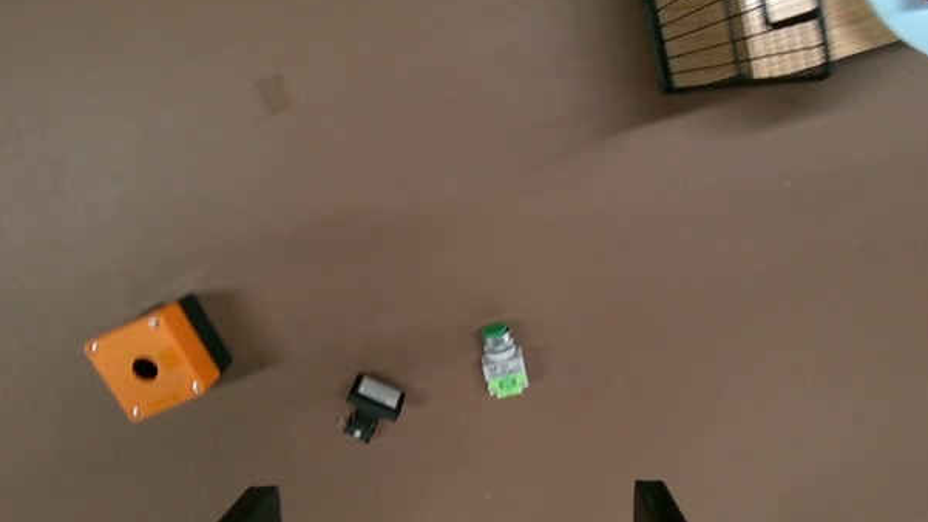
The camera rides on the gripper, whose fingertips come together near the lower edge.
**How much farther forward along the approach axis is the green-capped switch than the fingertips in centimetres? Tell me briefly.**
That'd be 38.0 cm.

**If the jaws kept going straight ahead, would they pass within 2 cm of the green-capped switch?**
No

